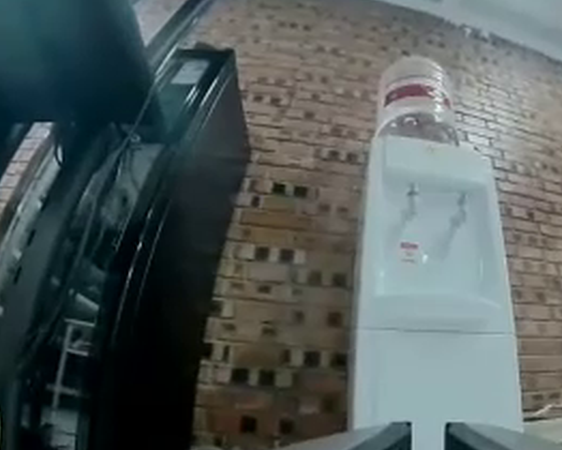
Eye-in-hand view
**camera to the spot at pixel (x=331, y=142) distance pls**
4.0 ft

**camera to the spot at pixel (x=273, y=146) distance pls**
4.0 ft

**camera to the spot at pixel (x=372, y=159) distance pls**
2.2 ft

